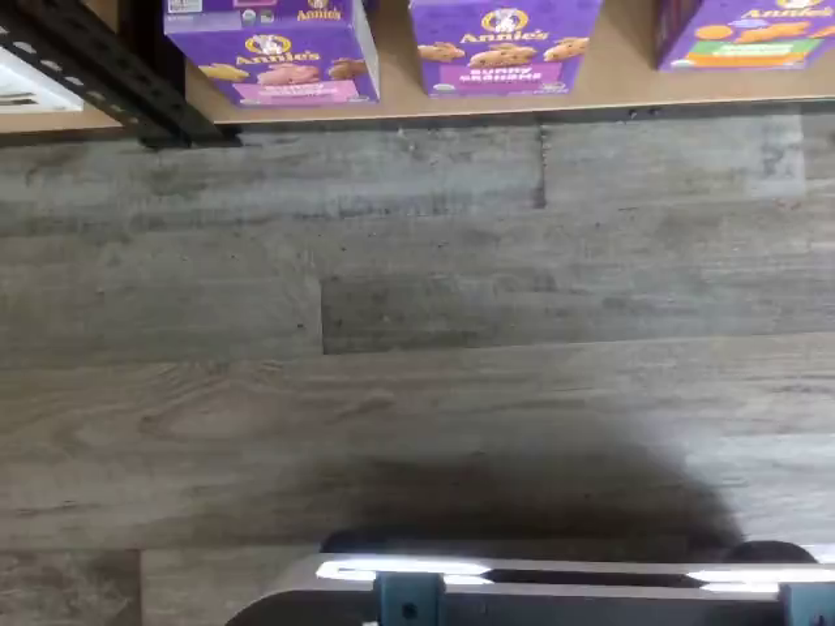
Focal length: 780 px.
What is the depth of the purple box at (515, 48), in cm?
63.5
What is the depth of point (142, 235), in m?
0.848
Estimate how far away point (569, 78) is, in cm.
71.3
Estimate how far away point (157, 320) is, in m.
0.842
